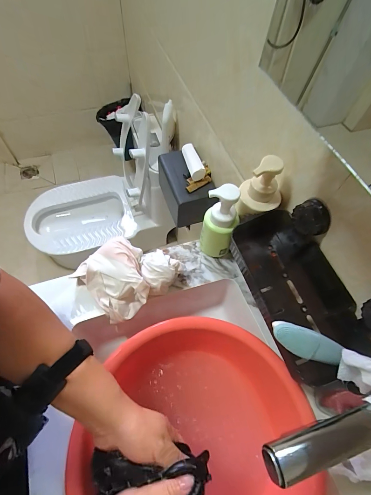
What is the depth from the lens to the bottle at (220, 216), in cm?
47.6
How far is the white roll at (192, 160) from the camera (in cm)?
73.2
